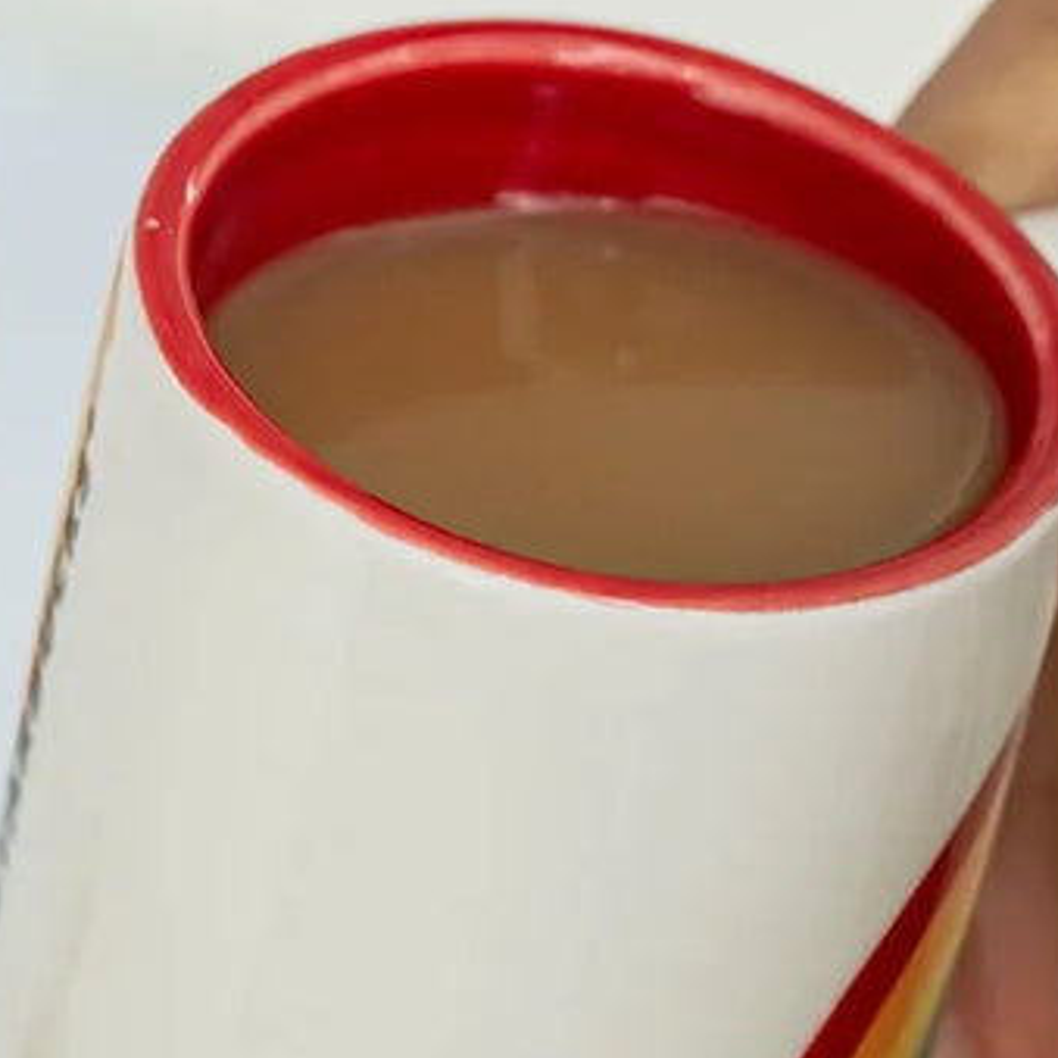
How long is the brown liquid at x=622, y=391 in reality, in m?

0.061 m

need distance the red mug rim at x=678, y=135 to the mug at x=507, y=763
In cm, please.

6.6 cm

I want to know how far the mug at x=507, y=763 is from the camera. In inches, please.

16.6 in

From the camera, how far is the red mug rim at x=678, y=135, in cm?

46.3 cm

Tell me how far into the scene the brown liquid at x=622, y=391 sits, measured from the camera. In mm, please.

448 mm

